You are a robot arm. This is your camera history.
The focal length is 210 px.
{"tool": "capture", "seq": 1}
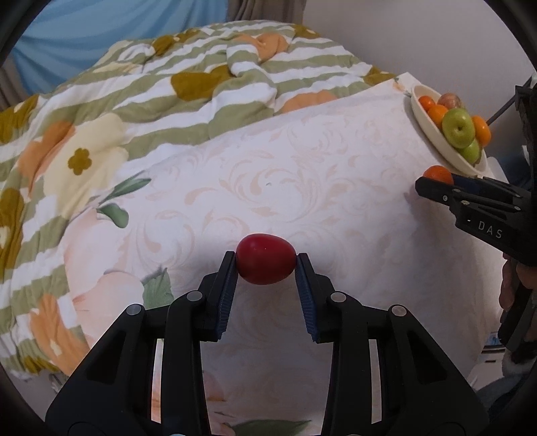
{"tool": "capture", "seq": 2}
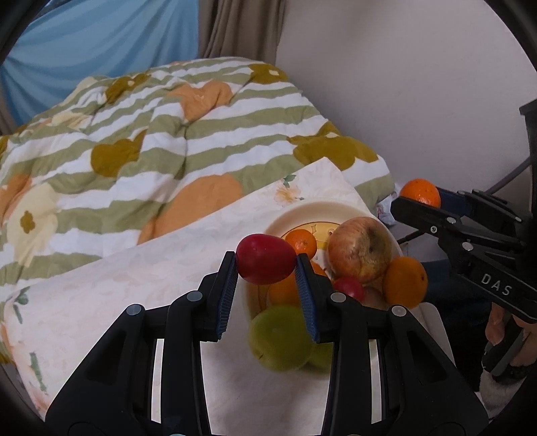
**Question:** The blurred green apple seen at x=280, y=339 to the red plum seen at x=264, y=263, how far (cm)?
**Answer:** 5.9cm.

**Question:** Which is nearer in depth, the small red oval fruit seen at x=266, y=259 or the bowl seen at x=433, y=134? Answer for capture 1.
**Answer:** The small red oval fruit.

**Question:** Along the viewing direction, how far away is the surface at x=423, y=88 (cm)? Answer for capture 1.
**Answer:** 25.4cm.

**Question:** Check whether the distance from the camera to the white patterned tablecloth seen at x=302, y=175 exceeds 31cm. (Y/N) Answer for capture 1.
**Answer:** N.

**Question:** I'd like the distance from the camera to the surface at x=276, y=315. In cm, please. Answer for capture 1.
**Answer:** 12.8cm.

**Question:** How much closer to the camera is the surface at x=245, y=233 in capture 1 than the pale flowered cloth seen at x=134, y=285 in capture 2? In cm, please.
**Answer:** 2.7cm.

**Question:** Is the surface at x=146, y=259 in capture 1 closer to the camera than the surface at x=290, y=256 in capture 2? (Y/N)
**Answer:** N.

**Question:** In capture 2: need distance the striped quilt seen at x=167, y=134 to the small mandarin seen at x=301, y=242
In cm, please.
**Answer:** 46.1cm.

